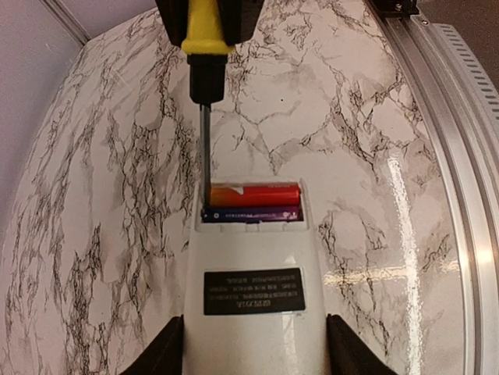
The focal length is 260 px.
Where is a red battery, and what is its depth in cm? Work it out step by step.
Position in the image: (269, 194)
Endpoints: (210, 196), (299, 194)
Size in the image = √((299 - 210)² + (196 - 194)²) = 89 px
Real size ≈ 4.1 cm
Depth = focal length · real size / size in the image = 260 · 4.1 / 89 = 12.0 cm
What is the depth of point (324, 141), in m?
0.250
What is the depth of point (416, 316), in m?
0.169
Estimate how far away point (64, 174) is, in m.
0.356
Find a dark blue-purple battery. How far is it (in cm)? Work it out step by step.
Position in the image: (250, 215)
Endpoints: (202, 216), (301, 214)
Size in the image = √((301 - 202)² + (216 - 214)²) = 99 px
Real size ≈ 4.4 cm
Depth = focal length · real size / size in the image = 260 · 4.4 / 99 = 11.6 cm
